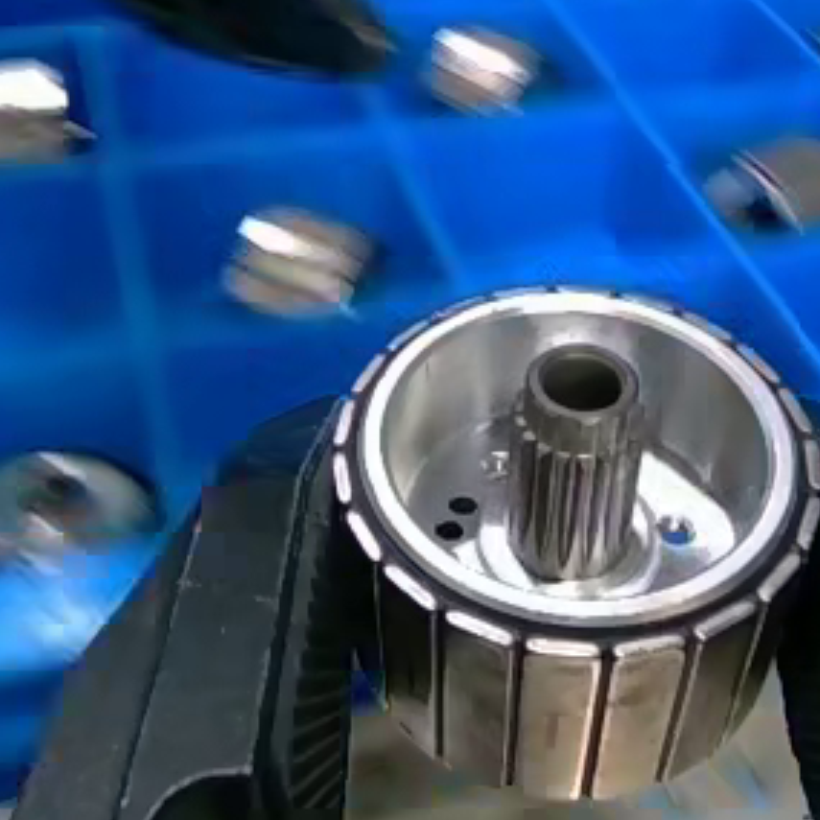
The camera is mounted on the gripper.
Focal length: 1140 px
Looking through the camera, the metal roller @ (582, 476) is about 3 inches away.
